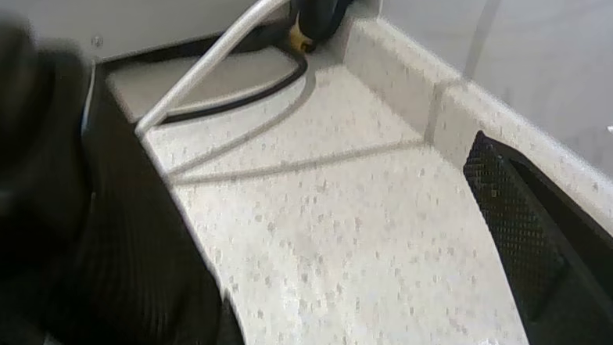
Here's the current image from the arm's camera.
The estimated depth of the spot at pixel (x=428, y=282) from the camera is 0.256 meters.
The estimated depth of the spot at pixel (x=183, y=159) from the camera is 0.310 meters.
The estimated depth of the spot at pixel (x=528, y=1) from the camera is 0.265 meters.
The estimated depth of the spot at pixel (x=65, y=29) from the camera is 0.329 meters.
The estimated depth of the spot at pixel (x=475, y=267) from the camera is 0.264 meters.
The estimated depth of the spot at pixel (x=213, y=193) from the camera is 0.293 meters.
